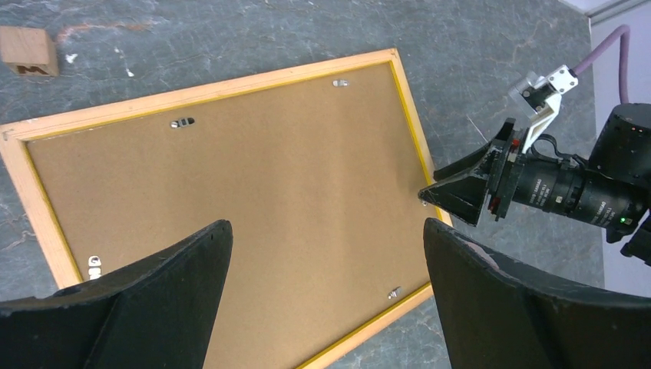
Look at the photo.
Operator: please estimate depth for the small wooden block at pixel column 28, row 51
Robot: 26.9 centimeters
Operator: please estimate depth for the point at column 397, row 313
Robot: 43.2 centimeters
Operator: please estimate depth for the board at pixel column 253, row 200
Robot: 36.3 centimeters
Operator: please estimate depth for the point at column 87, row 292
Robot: 7.3 centimeters
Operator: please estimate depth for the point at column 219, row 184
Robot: 34.8 centimeters
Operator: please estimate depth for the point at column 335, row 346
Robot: 39.0 centimeters
